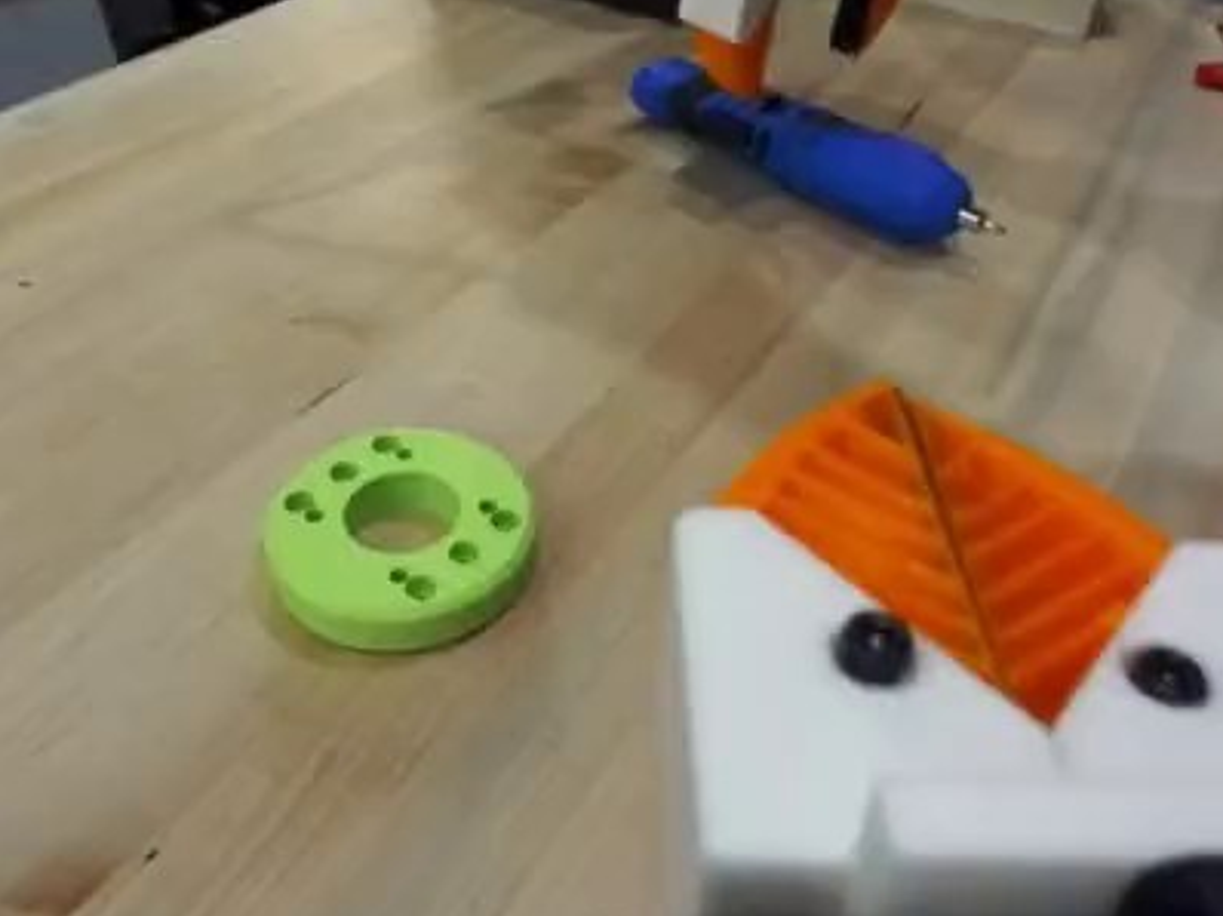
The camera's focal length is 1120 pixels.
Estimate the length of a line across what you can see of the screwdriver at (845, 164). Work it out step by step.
Physical span ~ 21.1 cm
Endpoints: (644, 71), (992, 232)
Span in pixels = sqrt((992 - 644)**2 + (232 - 71)**2) = 383 px
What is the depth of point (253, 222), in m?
0.547
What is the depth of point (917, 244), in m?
0.553
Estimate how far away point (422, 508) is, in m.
0.392
